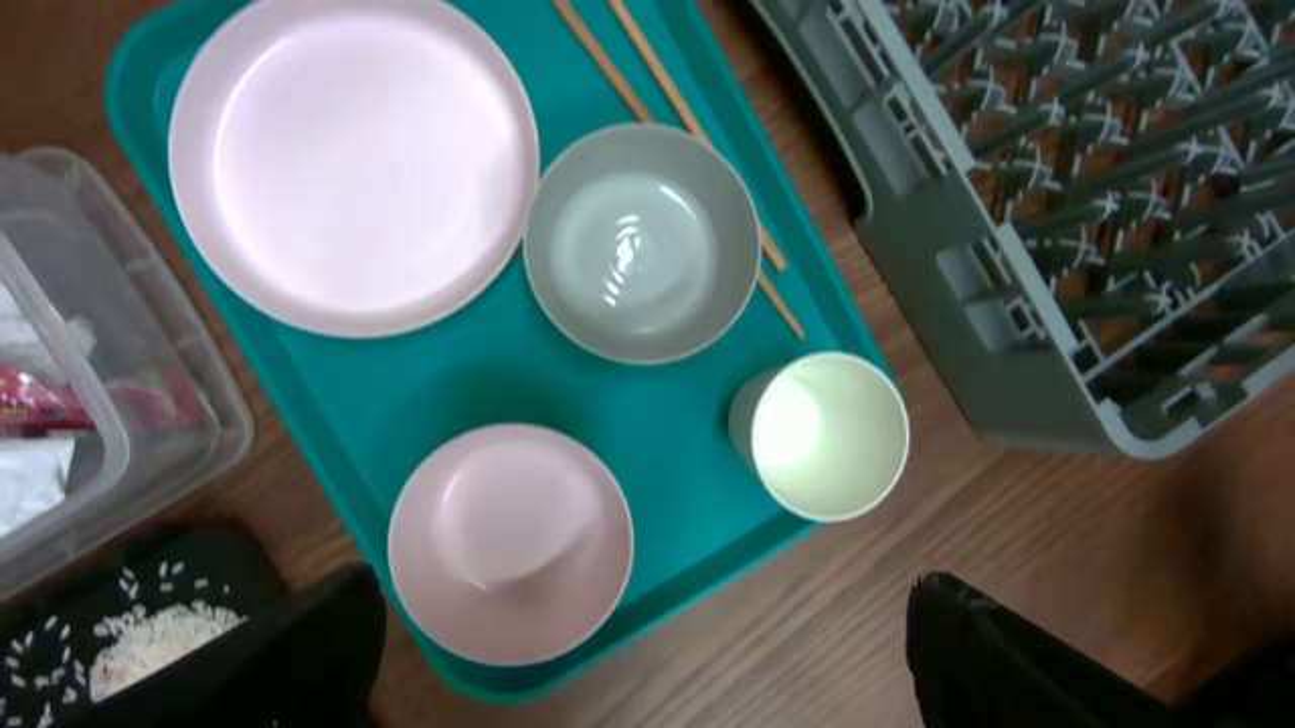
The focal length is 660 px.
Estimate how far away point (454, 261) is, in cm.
36.3
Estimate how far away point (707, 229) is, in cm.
37.1
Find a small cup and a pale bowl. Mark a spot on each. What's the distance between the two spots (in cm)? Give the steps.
Small cup: pixel (822, 437), depth ~ 35.1 cm
Pale bowl: pixel (642, 241), depth ~ 37.1 cm
Gap in the image plane ~ 14.5 cm
Depth gap = 37.1 - 35.1 = 2.0 cm
Straight-line distance = sqrt(gap in the image plane**2 + depth gap**2) = sqrt(14.5**2 + 2.0**2) = 14.6 cm
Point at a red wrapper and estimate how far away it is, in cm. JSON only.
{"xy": [41, 395], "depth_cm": 30.2}
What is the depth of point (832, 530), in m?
0.395
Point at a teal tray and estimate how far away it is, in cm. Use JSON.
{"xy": [140, 122], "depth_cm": 34.3}
